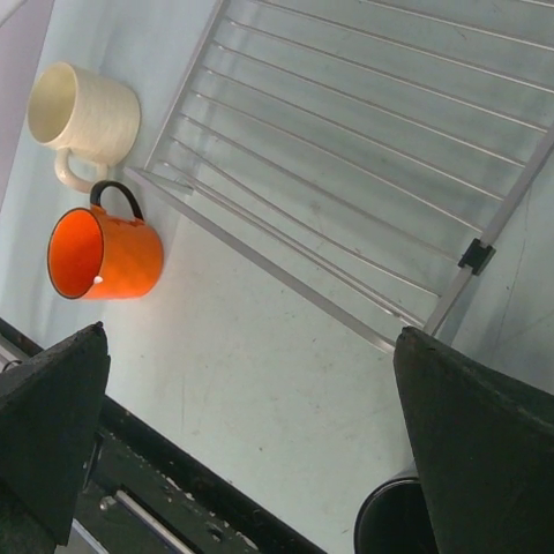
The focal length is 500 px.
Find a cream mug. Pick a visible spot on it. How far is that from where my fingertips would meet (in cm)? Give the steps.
Where the fingertips would meet: pixel (250, 333), depth ≈ 14.9 cm
Cream mug: pixel (83, 106), depth ≈ 51.1 cm
Ahead = object depth − fingertip depth = 51.1 − 14.9 = 36.2 cm
Right of the fingertips ≈ -17.6 cm
Down from the fingertips ≈ -19.3 cm
Total distance = √(ahead² + right² + down²) = √(36.2² + (-17.6)² + (-19.3)²) = 44.6 cm
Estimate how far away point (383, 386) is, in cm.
39.3
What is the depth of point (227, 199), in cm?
46.9
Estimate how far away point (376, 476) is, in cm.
39.0
